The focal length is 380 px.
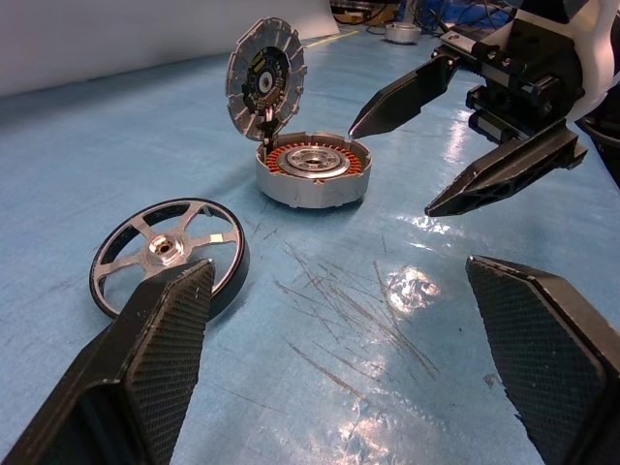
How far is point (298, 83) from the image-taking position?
0.999 ft

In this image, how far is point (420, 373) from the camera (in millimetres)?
181

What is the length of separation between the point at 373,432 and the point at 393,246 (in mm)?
129

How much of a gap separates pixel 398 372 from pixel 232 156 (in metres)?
0.255

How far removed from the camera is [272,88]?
0.286 metres

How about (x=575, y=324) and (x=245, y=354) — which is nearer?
(x=575, y=324)

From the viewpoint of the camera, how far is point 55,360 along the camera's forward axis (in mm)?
174

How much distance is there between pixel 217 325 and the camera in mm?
196

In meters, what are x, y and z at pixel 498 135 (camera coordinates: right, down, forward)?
(0.105, -0.058, 0.211)

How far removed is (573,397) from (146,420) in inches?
2.89

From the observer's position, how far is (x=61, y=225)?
0.844 feet

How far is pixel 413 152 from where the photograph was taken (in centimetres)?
39.2

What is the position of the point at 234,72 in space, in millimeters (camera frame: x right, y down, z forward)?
(-49, -109, 249)

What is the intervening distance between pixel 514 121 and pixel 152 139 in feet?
1.065

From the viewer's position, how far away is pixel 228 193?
303 millimetres

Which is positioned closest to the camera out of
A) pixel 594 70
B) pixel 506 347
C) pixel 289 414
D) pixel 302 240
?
pixel 506 347

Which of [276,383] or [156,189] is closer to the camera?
[276,383]

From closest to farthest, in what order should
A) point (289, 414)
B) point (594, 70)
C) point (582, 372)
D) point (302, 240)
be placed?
point (582, 372) < point (289, 414) < point (594, 70) < point (302, 240)

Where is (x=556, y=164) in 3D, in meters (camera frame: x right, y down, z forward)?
(0.123, -0.037, 0.187)

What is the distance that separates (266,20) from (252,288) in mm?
171

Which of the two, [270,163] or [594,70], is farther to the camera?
[270,163]

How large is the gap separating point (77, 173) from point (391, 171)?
27.3 cm

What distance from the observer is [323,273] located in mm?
232
